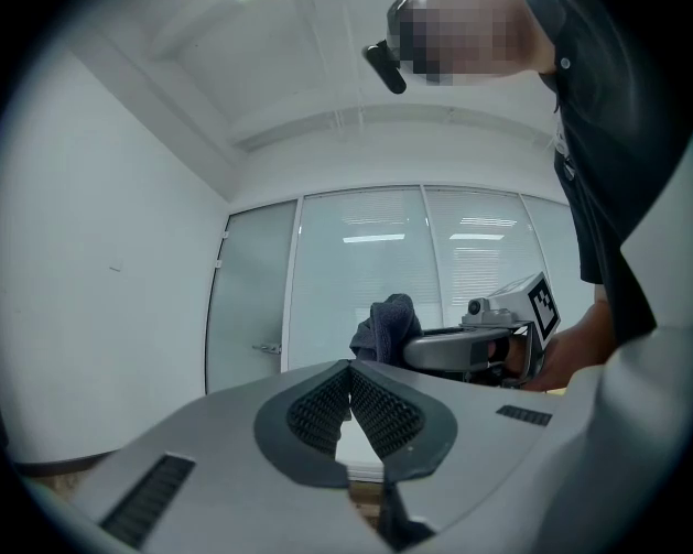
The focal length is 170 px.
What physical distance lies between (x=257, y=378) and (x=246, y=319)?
1.589ft

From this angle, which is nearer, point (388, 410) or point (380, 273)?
point (388, 410)

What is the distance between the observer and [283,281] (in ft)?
4.161

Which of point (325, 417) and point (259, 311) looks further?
point (259, 311)

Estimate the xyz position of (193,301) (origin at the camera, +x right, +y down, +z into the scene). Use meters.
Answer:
(-1.404, 0.219, 1.200)

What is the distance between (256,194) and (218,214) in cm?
46.9

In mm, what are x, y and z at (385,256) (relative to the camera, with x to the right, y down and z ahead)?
(277, -151, 1172)

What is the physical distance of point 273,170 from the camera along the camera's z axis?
1665mm

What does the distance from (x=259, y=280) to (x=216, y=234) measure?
2.700 ft

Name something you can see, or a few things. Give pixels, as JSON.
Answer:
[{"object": "cloth", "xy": [383, 327]}]

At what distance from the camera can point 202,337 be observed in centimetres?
123.9

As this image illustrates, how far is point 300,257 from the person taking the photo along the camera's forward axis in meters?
1.295

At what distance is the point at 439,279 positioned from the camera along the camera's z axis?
1.052 metres

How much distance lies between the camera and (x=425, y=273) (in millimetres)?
1080

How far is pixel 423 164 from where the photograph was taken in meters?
1.328

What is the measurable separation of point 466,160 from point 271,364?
2.568m

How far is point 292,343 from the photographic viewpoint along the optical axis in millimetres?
1131

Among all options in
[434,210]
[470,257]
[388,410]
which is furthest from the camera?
[434,210]
